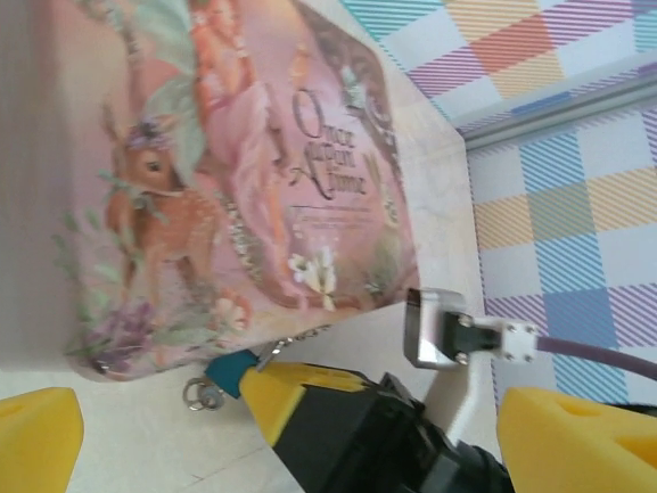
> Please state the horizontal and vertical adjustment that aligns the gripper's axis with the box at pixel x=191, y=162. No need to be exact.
4 centimetres left; 3 centimetres up
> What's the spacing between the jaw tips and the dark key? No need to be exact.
around 18 centimetres
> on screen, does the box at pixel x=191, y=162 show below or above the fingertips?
above
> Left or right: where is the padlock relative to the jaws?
left
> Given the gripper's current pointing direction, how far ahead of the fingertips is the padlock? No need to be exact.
around 13 centimetres
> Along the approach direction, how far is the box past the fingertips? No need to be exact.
around 10 centimetres
